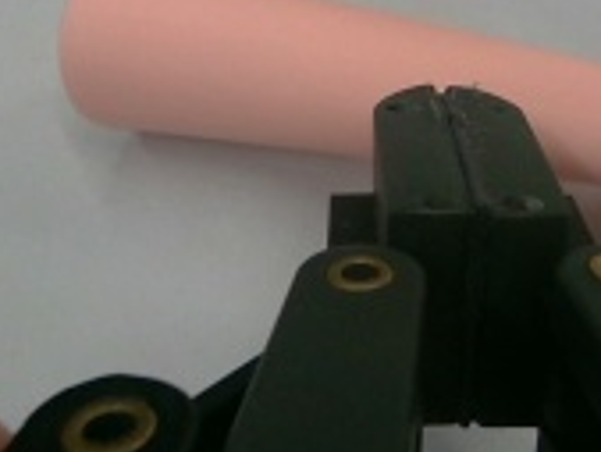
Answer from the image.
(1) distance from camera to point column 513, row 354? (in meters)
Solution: Depth: 0.08m.
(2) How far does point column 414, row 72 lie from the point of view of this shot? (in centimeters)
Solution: Roughly 11cm.
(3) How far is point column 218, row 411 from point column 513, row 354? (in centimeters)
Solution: My estimate is 3cm.
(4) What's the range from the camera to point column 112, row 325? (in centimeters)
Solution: The depth is 13cm.
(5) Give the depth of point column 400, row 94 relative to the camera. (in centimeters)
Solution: It's roughly 10cm from the lens.
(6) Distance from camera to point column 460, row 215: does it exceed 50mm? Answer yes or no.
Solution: yes
